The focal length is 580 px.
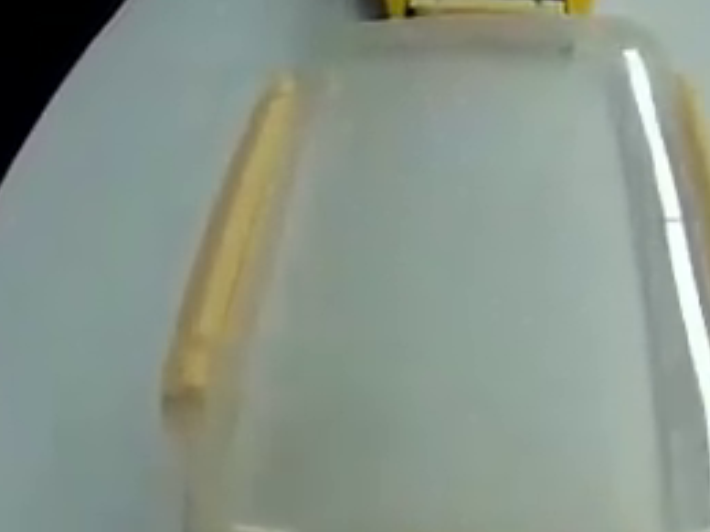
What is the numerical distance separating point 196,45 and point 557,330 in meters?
0.217

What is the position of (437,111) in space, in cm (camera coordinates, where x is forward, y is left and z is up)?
(20.9, -2.9, 5.8)

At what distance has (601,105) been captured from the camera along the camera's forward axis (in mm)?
200

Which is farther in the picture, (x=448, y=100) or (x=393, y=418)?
(x=448, y=100)

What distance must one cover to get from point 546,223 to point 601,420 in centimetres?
6.5

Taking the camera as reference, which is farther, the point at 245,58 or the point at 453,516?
the point at 245,58

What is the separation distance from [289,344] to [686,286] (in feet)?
0.377

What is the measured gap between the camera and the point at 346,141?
0.206 m

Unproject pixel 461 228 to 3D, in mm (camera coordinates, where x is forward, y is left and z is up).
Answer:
(172, -32, 11)

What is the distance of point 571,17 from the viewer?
210 mm

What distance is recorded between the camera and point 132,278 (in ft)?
0.598

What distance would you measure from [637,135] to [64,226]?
215 millimetres

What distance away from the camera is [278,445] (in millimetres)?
141

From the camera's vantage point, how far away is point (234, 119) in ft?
0.724

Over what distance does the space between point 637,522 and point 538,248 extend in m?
0.083

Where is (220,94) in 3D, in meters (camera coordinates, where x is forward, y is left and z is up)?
(0.233, 0.058, 0.072)

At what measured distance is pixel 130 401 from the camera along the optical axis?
0.156 meters

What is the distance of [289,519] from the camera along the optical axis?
0.429 feet

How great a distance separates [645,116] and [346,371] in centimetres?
14.6

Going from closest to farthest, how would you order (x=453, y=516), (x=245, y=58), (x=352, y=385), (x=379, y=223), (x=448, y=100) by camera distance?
(x=453, y=516) < (x=352, y=385) < (x=379, y=223) < (x=448, y=100) < (x=245, y=58)

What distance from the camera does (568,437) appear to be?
129mm

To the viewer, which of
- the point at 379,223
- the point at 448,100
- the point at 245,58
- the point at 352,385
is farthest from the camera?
the point at 245,58
